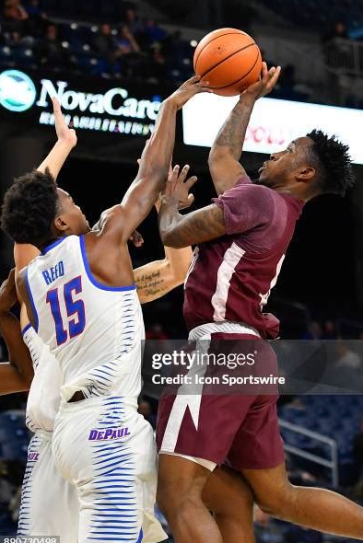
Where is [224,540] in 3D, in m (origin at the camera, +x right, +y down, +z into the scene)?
(0.19, 1.20, 4.07)

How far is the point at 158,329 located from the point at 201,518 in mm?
8709

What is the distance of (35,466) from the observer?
158 inches

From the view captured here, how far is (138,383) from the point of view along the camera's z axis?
3841 mm

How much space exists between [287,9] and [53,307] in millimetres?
16057

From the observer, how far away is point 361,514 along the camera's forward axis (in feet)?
13.4

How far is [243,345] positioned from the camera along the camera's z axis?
4030mm

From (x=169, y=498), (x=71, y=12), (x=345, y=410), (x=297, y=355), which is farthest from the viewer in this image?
(x=71, y=12)

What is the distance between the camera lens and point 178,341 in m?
6.09

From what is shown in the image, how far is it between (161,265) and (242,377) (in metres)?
0.97

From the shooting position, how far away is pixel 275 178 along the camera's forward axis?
4.27 meters

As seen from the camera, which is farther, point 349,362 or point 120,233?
point 349,362

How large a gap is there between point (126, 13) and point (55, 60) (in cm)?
299

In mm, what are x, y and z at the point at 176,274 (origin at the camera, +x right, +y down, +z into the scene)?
(-26, 16, 4656)

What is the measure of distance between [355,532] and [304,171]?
1656 mm

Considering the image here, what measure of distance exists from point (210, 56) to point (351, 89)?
38.6ft

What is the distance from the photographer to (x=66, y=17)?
15663 millimetres

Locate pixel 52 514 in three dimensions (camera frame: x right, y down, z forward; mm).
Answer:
(-547, 1031, 3857)

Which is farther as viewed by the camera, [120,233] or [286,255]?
[286,255]

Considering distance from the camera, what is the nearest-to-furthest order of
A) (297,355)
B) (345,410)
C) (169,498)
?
(169,498), (297,355), (345,410)

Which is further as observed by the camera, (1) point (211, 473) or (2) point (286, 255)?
(2) point (286, 255)

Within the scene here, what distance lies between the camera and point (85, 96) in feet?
40.3

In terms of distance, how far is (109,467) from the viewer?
3.58m
